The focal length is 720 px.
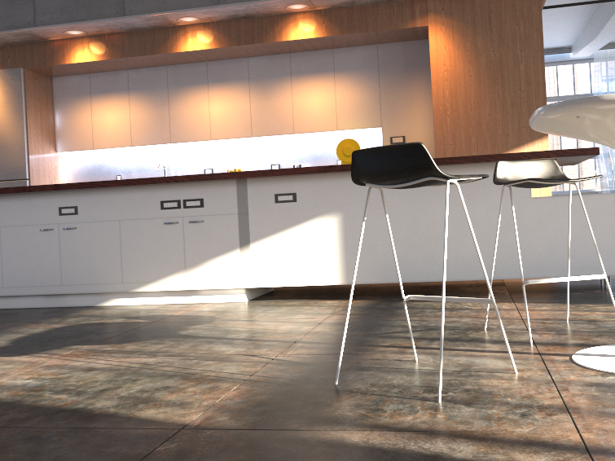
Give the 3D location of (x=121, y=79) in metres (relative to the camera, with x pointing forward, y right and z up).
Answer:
(8.38, -2.16, 1.76)

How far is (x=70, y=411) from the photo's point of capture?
2.40 metres

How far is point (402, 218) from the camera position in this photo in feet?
16.7

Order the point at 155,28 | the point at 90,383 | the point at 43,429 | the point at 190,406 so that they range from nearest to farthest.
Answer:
the point at 43,429 → the point at 190,406 → the point at 90,383 → the point at 155,28

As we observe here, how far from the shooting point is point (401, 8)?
7122 mm

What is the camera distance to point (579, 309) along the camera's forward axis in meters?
4.06

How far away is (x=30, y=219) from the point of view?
5.71 meters

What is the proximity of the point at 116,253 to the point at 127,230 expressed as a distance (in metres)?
0.21

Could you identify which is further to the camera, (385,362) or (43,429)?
(385,362)

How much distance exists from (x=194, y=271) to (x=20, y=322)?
1.25 m

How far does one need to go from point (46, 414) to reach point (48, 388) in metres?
0.42

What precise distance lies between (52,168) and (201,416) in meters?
6.93

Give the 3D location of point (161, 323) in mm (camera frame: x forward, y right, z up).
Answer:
(4431, -890, -569)

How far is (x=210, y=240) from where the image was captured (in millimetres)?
5389

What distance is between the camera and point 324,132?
26.1ft

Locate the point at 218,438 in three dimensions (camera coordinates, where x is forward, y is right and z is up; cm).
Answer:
(201, -24, -57)

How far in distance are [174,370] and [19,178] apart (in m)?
5.82

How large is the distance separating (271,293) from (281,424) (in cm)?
380

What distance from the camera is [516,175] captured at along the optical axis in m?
3.49

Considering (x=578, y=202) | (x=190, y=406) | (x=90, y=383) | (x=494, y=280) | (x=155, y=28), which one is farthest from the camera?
(x=155, y=28)

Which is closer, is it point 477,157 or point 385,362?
point 385,362

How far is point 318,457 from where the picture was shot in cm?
180

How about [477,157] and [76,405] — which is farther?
[477,157]
